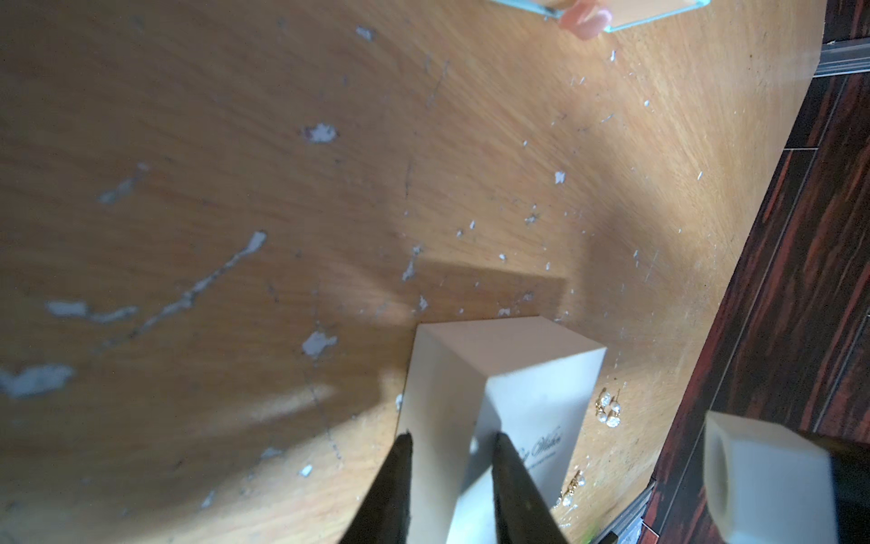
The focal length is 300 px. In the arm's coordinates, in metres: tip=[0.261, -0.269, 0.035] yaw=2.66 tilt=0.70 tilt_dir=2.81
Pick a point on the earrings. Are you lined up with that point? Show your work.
Earrings: at (610, 409)
Where the gripper would land if lowered vertically: (441, 445)
Offset right in the picture ≈ 0.218 m
Offset up in the picture ≈ -0.132 m (as if seen from straight overhead; perspective puts the point's pixel above the landing spot)
Picture right, in the arm's axes = (cos(yaw), sin(yaw)) = (cos(2.66), sin(2.66)) = (-0.886, 0.463)
Picture up, in the arm's axes = (-sin(yaw), cos(yaw)) = (-0.463, -0.886)
Move = offset right * picture right + offset up * picture up = 0.218 * (-0.886, 0.463) + (-0.132) * (-0.463, -0.886) = (-0.132, 0.218) m
New position = tip + move = (0.261, -0.269) + (-0.132, 0.218) = (0.129, -0.051) m
Distance to move = sqrt((-0.132)^2 + 0.218^2) = 0.255 m
Lined up (within 0.02 m)? 0.255 >= 0.02, so no
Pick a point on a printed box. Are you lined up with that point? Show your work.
Printed box: at (531, 395)
Where the gripper would land if lowered vertically: (441, 445)
Offset right in the picture ≈ 0.028 m
Offset up in the picture ≈ 0.012 m
Picture right, in the arm's axes = (cos(yaw), sin(yaw)) = (cos(2.66), sin(2.66)) = (-0.886, 0.463)
Picture up, in the arm's axes = (-sin(yaw), cos(yaw)) = (-0.463, -0.886)
Move = offset right * picture right + offset up * picture up = 0.028 * (-0.886, 0.463) + 0.012 * (-0.463, -0.886) = (-0.030, 0.002) m
New position = tip + move = (0.261, -0.269) + (-0.030, 0.002) = (0.231, -0.267) m
Distance to move = sqrt((-0.030)^2 + 0.002^2) = 0.030 m
Lined up (within 0.02 m)? 0.030 >= 0.02, so no
